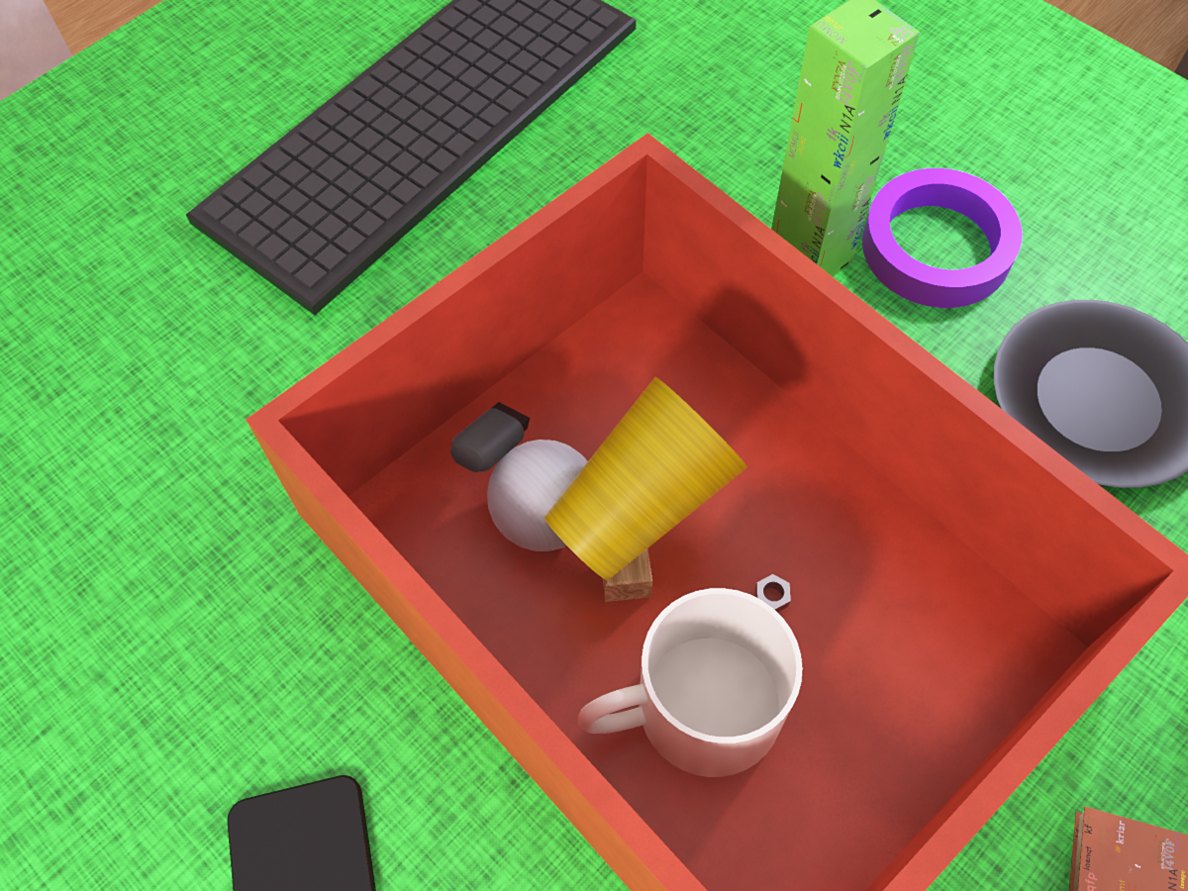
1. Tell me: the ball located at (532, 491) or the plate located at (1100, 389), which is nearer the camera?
The ball.
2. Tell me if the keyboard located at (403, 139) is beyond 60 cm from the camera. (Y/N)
Y.
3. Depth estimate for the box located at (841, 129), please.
66.4 cm.
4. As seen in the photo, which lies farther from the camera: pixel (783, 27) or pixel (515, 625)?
Pixel (783, 27).
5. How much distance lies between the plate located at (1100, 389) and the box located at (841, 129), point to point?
25.5 cm.
